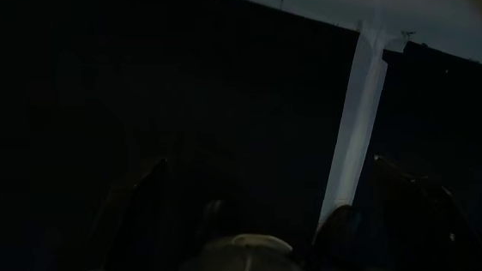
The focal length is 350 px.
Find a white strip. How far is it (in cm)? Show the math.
Pixel: (357, 132)
Opposite edges: (337, 207), (380, 19)
Span in the image = √((380 − 337)² + (207 − 19)²) = 193 px
Actual span ≈ 38.2 cm
Distance = focal length × actual span / span in the image = 350 × 38.2 / 193 = 69.3 cm
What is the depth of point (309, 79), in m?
0.666
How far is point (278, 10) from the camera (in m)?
0.651
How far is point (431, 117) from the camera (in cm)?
71.8
